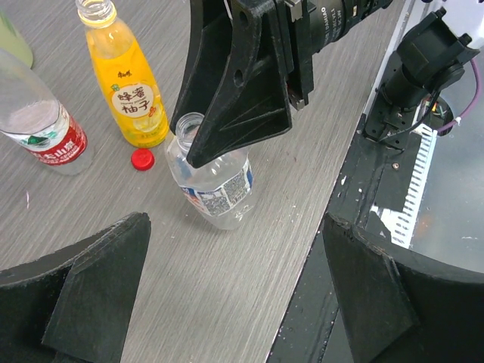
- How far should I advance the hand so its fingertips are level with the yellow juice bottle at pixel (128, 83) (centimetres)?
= 19.8
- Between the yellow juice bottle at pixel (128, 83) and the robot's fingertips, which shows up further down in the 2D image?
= the robot's fingertips
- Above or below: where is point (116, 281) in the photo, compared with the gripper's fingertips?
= below
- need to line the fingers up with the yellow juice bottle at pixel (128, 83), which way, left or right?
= left
